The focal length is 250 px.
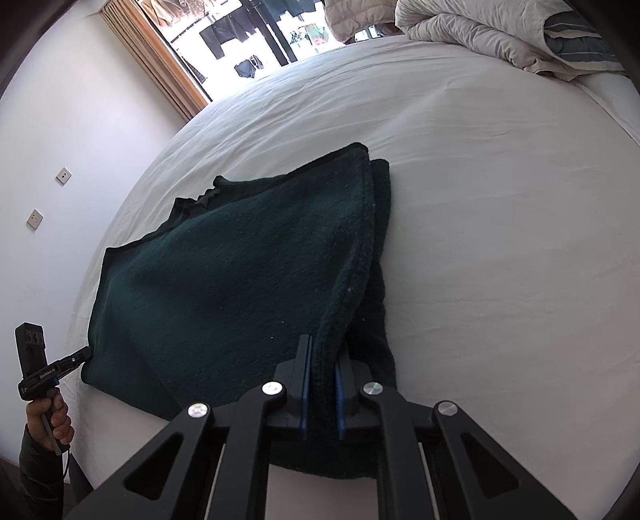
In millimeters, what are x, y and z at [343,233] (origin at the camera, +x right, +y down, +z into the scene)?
(14, -28, 157)

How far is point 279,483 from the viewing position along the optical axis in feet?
0.364

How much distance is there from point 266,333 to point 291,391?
0.242ft

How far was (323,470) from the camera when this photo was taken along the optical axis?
9.6cm

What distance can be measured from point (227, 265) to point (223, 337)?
0.209 feet

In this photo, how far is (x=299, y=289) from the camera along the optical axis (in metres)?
0.156

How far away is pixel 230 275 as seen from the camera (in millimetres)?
187

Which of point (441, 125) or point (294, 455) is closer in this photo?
point (294, 455)

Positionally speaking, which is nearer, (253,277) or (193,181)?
(253,277)

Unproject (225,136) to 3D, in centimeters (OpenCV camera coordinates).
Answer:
(-22.7, -33.4, 48.1)

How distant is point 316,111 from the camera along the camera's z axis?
35.3 centimetres

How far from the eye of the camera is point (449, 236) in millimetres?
156

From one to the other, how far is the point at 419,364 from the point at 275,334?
0.087 meters

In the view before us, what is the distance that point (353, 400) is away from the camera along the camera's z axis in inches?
2.87

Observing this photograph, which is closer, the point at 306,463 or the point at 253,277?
the point at 306,463

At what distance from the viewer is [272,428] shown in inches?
2.55

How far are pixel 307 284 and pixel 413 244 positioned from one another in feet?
0.263

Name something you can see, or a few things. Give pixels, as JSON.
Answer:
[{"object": "folded duvet", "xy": [499, 36]}]
